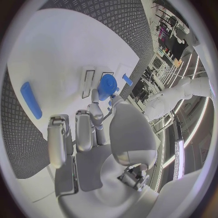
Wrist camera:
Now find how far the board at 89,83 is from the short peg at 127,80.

15.5 centimeters

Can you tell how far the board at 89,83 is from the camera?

11.6 centimeters

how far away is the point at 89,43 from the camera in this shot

7.2 centimeters

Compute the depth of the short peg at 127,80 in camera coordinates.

21.4 centimeters

